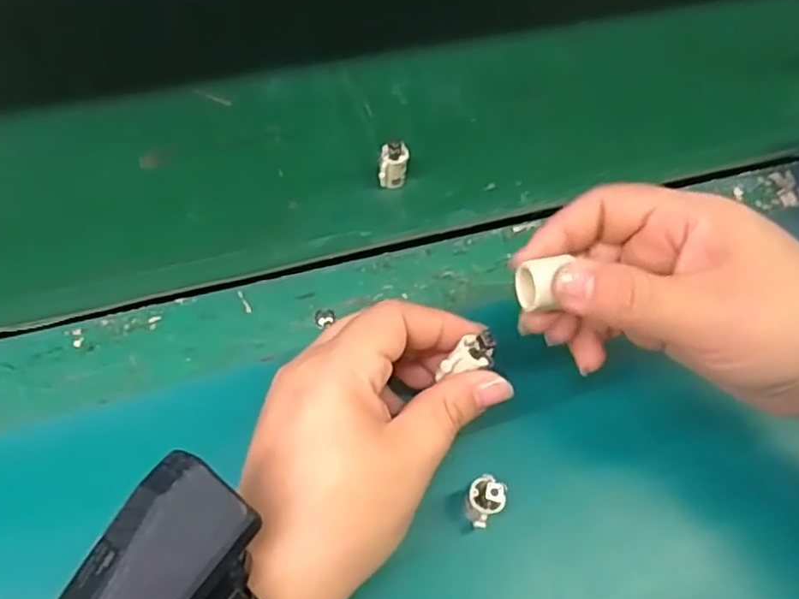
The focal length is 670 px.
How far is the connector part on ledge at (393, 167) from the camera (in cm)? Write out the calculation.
Edge pixels: (398, 139), (388, 189)
Physical size ≈ 2.7 cm
Size in pixels = √((398 − 388)² + (189 − 139)²) = 51 px
Distance = focal length × physical size ÷ size in pixels = 670 × 2.7 ÷ 51 = 35.5 cm
